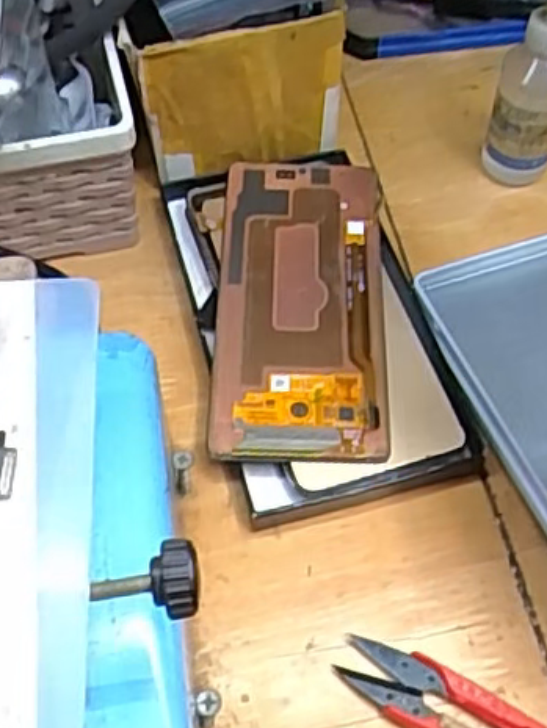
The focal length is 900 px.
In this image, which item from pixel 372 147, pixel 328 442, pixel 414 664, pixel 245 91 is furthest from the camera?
pixel 372 147

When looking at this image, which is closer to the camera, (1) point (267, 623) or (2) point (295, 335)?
(1) point (267, 623)

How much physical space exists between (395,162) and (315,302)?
11.3 cm

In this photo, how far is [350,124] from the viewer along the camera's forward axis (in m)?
0.480

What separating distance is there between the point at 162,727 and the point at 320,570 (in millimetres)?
115

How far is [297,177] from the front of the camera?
0.428 m

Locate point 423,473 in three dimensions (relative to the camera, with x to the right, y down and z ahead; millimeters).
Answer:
(59, 43, 357)

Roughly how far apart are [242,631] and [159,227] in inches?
7.82

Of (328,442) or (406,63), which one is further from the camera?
(406,63)

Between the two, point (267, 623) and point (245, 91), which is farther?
point (245, 91)

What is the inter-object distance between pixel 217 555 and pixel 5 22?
0.277 m

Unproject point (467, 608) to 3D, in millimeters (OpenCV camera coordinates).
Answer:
(72, 89, 336)

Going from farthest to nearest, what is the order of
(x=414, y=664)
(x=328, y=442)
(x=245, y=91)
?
1. (x=245, y=91)
2. (x=328, y=442)
3. (x=414, y=664)

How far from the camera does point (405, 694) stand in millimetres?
317

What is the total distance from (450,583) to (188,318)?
16.1 cm

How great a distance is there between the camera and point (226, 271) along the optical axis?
399 mm

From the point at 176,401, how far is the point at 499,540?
0.471ft

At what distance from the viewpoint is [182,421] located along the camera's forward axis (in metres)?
0.385

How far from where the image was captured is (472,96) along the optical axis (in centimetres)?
48.0

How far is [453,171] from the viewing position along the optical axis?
453mm

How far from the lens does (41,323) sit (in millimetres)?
244

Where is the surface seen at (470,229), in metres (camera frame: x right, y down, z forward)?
(0.096, -0.066, 0.433)

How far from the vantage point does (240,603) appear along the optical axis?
13.40 inches
